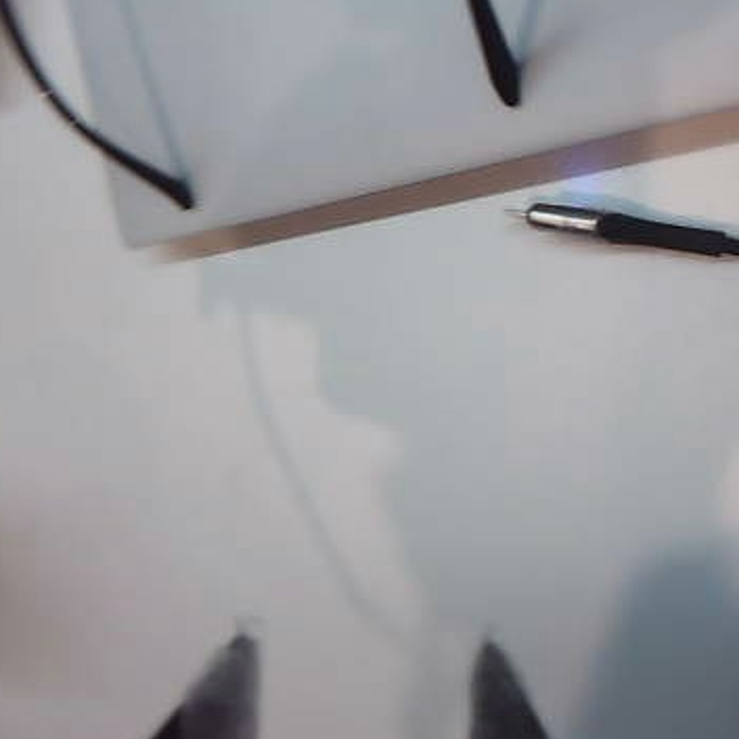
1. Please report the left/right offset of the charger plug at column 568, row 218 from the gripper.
That's 1.3 in to the right.
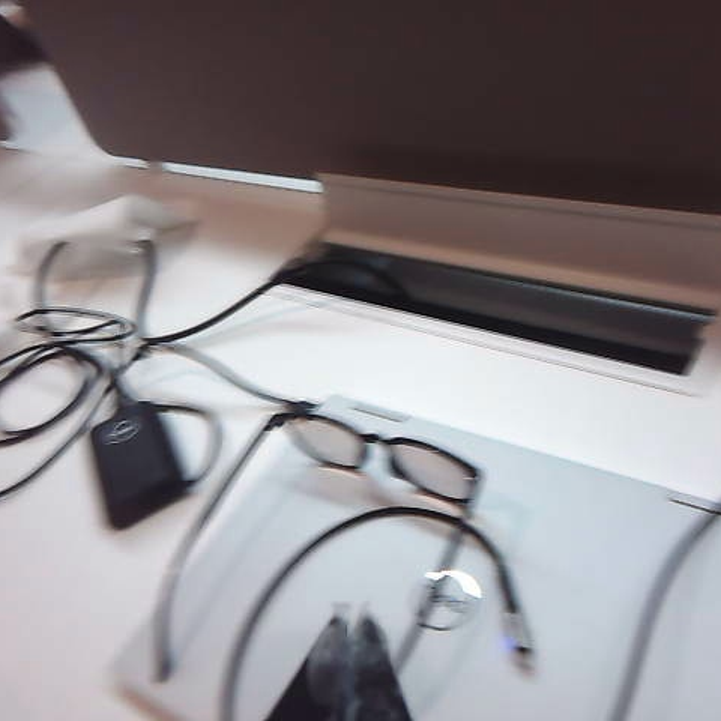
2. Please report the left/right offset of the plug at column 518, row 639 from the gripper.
That's 2.3 in to the right.
